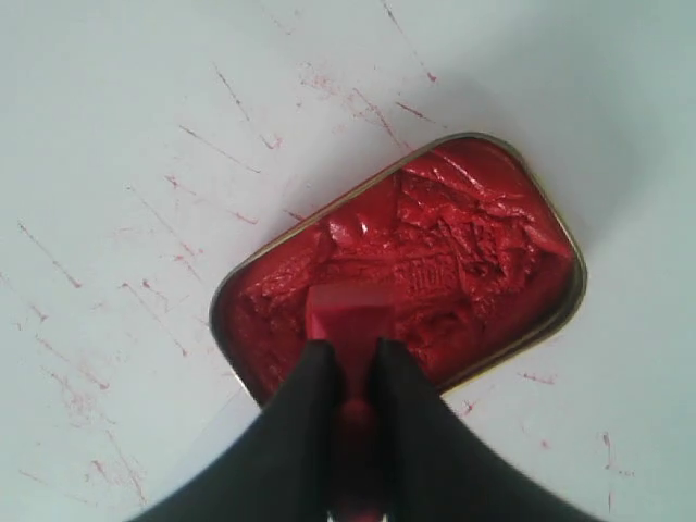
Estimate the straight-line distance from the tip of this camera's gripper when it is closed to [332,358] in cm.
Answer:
1.6

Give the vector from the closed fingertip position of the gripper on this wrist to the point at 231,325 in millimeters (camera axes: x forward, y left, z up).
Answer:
(89, 47, -3)

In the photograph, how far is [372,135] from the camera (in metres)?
0.217

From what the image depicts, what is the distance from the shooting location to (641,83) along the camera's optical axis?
209 mm

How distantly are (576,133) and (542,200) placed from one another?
0.113 feet

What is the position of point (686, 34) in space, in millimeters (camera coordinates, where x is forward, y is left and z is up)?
(206, -130, 77)

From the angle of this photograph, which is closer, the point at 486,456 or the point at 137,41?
the point at 486,456

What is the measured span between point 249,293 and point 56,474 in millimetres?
133

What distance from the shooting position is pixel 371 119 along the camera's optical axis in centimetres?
21.6

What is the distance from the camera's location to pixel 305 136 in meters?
0.218

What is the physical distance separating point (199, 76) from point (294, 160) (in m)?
0.050

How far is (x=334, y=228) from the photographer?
8.09 inches

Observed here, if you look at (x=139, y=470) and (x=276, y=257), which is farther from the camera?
(x=139, y=470)

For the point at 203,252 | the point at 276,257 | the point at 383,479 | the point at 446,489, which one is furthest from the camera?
the point at 203,252

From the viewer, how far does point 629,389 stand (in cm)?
22.4

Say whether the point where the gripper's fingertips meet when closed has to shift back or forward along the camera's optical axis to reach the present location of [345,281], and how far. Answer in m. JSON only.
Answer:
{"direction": "forward", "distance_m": 0.098}

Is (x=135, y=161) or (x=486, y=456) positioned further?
(x=135, y=161)

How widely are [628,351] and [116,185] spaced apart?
22.3cm

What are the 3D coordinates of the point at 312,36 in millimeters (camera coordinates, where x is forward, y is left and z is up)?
(213, 13, 79)

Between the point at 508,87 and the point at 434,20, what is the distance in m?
0.039

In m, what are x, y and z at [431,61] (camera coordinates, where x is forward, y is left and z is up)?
(0.212, -0.033, 0.069)

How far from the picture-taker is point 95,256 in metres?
0.230

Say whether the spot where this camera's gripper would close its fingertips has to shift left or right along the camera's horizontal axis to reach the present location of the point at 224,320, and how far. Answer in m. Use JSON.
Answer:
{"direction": "left", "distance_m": 0.049}

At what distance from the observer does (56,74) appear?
22.1 cm

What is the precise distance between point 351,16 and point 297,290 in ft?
0.361

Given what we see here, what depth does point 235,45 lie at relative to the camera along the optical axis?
0.215 m

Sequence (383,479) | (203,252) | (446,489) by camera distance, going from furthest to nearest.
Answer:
(203,252), (383,479), (446,489)
